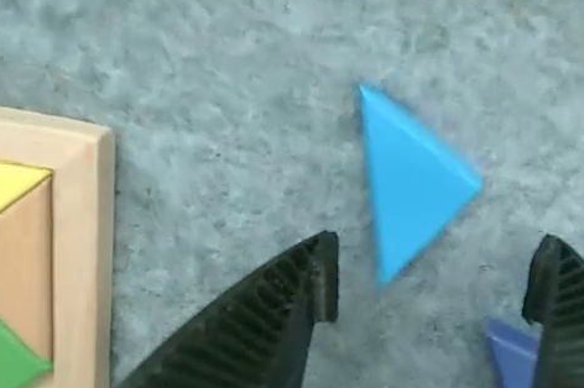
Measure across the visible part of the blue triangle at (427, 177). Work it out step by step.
Real size ~ 2.3 cm
Edge pixels: (370, 184), (476, 173)
Apparent size = sqrt((476 - 370)**2 + (184 - 173)**2) = 107 px
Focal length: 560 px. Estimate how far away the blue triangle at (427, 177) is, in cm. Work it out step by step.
Distance = focal length * real size / apparent size = 560 * 2.3 / 107 = 12.0 cm
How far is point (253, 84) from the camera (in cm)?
12.4
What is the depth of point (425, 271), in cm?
13.7
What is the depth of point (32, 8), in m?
0.12
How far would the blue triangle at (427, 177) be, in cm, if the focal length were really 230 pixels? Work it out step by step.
Distance = focal length * real size / apparent size = 230 * 2.3 / 107 = 4.9 cm
